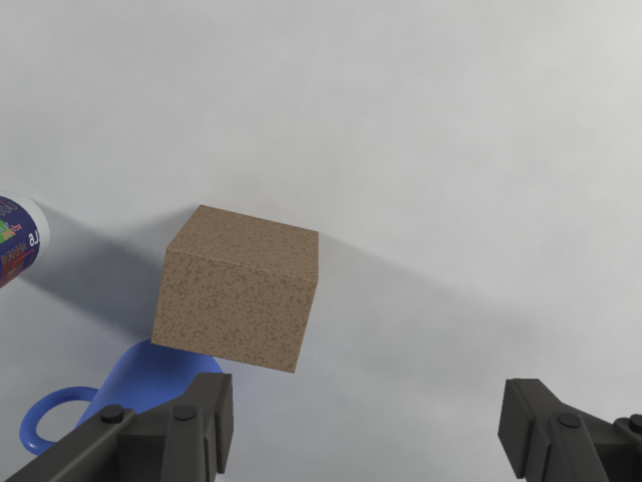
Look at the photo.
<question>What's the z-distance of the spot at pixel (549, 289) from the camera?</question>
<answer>414 mm.</answer>
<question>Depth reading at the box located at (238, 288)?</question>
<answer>313 mm.</answer>
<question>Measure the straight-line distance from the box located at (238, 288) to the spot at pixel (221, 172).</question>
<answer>106 mm.</answer>
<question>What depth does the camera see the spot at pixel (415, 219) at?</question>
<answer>397 mm.</answer>
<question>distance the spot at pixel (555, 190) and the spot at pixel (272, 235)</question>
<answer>195 mm.</answer>
